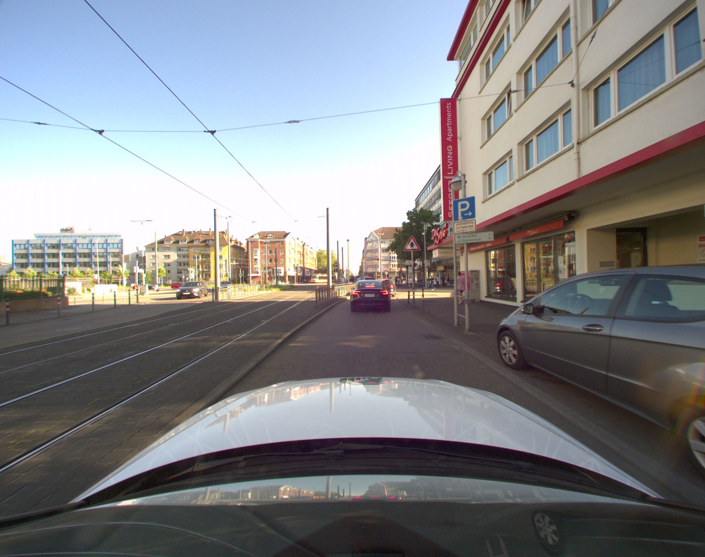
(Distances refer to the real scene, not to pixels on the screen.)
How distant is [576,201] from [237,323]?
10.7 m

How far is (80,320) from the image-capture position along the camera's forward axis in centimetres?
1133

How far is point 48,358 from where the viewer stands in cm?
531

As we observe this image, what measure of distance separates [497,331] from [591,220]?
5444mm

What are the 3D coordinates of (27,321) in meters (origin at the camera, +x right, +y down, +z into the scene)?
(-13.64, 1.84, 10.92)

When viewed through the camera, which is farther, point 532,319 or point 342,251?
point 342,251

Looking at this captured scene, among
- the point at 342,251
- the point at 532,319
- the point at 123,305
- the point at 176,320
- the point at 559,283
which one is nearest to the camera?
the point at 559,283

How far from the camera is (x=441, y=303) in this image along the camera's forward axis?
14331 millimetres

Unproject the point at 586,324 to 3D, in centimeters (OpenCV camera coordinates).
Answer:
(243, 50, 280)

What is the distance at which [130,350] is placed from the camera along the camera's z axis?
5613mm

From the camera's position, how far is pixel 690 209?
5.44m

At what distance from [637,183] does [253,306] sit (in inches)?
576

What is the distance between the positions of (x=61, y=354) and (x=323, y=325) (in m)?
5.99

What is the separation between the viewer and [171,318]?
1037 centimetres

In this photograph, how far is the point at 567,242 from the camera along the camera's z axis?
8538 mm

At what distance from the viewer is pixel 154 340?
648 centimetres

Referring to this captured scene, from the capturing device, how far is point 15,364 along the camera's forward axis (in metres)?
4.92

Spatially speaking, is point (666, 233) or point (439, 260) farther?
point (439, 260)

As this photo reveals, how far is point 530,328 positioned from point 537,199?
505cm

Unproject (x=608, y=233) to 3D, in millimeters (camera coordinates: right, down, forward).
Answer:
(7192, -1221, 7565)

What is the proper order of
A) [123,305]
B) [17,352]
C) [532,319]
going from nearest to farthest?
[532,319] < [17,352] < [123,305]

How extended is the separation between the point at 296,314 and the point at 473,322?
647 cm

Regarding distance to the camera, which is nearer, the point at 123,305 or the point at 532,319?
the point at 532,319
